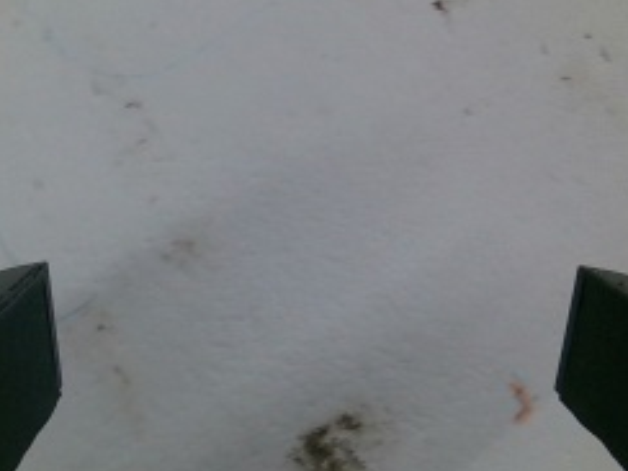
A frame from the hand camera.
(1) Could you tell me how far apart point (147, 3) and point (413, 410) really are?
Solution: I'd say 166mm.
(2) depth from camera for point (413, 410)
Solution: The camera is 160mm from point (413, 410).
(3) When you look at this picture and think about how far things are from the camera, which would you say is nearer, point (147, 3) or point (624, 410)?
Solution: It looks like point (624, 410) is nearer.
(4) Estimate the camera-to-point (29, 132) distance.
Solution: The depth is 179mm.
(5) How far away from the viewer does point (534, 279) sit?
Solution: That's 177mm.
